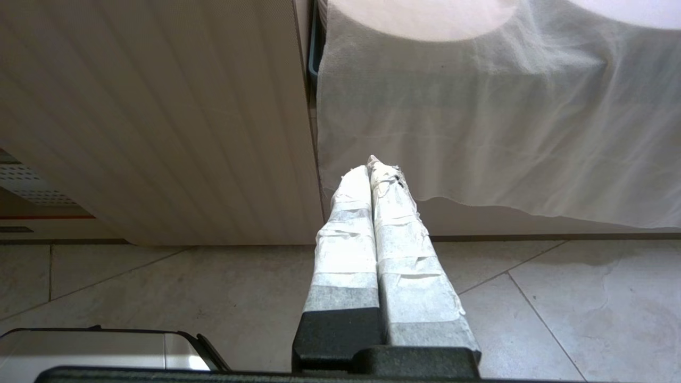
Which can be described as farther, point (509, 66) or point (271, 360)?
point (271, 360)

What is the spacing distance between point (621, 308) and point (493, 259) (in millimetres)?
248

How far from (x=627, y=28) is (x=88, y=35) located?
530 mm

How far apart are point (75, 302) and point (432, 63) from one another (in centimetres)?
80.9

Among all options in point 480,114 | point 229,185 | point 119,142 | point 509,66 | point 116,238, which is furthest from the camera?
point 116,238

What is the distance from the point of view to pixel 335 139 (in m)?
0.433

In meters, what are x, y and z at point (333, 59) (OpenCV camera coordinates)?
(-0.007, -0.143, 0.361)

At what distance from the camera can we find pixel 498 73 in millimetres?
357

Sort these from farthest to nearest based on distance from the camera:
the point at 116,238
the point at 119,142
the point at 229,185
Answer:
the point at 116,238, the point at 229,185, the point at 119,142

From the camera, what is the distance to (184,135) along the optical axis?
0.417 metres

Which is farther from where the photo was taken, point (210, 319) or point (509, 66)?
point (210, 319)

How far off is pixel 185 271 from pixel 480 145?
62.6 cm

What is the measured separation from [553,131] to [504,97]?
95 millimetres

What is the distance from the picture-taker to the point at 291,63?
0.327 m

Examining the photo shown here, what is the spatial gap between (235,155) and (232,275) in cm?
35.5

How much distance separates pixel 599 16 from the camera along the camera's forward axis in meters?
0.357

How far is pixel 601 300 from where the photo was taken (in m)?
0.657

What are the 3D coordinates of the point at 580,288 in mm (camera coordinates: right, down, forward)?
(483, 191, 670)

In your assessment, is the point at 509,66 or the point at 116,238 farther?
the point at 116,238

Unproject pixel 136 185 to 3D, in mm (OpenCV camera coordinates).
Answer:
(-309, -13, 513)

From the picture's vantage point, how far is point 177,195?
0.537 metres

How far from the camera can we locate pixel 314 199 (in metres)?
0.543

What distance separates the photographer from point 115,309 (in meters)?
0.682
